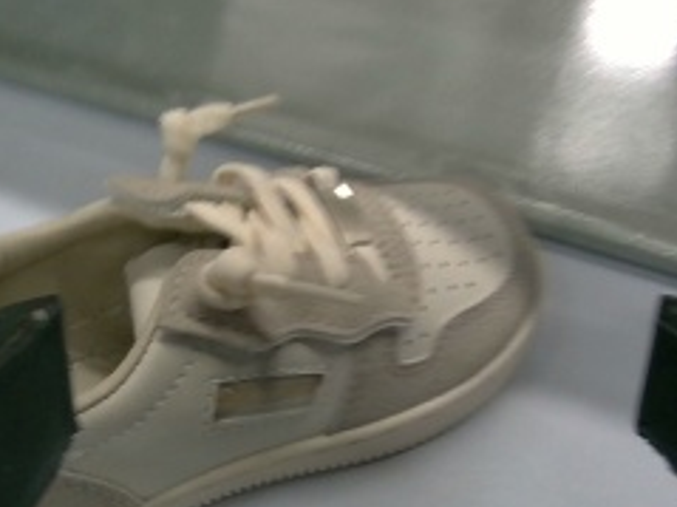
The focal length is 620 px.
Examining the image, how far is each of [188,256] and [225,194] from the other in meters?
0.020

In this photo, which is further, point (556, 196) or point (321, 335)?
point (556, 196)

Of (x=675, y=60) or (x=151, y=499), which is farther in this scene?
(x=675, y=60)

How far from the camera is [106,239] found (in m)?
0.134

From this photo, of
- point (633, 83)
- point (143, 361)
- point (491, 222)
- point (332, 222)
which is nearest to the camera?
point (143, 361)

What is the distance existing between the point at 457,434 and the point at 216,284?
0.280ft

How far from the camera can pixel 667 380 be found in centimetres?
8.3

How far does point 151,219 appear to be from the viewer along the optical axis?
12.9 centimetres

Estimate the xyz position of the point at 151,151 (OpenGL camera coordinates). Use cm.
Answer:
(-7.4, 4.0, -24.1)

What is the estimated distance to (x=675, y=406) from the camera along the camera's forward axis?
3.23 inches

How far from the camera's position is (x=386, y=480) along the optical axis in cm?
15.4

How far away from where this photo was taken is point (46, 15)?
0.310 metres

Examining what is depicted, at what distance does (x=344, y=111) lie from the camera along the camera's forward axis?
0.843 ft

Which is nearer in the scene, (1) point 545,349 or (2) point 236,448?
(2) point 236,448

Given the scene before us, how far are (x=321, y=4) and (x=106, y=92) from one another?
122 millimetres

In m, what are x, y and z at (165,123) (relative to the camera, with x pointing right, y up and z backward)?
(-0.038, 0.028, -0.133)

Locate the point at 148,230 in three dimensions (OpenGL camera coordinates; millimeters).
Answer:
(-42, 5, -135)

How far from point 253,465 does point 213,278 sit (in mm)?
50

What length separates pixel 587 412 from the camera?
16.9 cm

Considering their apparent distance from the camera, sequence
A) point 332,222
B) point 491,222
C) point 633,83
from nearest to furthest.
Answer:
point 332,222
point 491,222
point 633,83

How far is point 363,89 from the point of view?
0.878ft

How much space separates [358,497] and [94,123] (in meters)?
0.188

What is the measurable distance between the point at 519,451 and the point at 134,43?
0.811 feet
